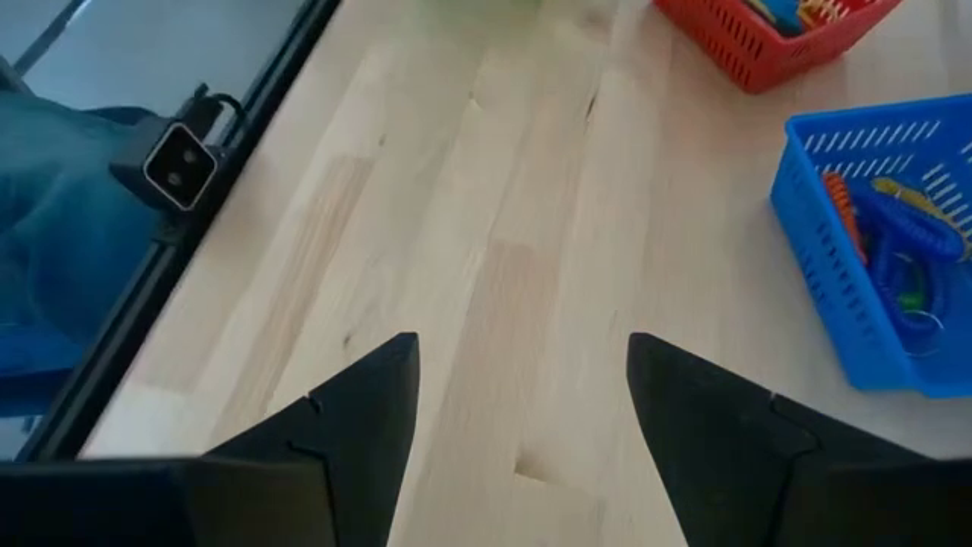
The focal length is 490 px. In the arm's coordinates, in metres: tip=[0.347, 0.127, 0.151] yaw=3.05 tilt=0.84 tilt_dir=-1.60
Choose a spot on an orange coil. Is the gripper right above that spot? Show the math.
Orange coil: pixel (836, 184)
Going straight down, the gripper lands at: (529, 452)
Error right in the picture ≈ 0.166 m
Error up in the picture ≈ 0.125 m
Picture right, in the arm's axes = (cos(yaw), sin(yaw)) = (cos(3.05), sin(3.05)) = (-0.996, 0.091)
Picture up, in the arm's axes = (-sin(yaw), cos(yaw)) = (-0.091, -0.996)
Move = error right × picture right + error up × picture up = 0.166 × (-0.996, 0.091) + 0.125 × (-0.091, -0.996) = (-0.177, -0.109) m
Goal = tip + move = (0.347, 0.127) + (-0.177, -0.109) = (0.170, 0.018) m
Distance to move = √((-0.177)² + (-0.109)²) = 0.208 m
Lined up (within 0.02 m)? 0.208 ≥ 0.02, so no
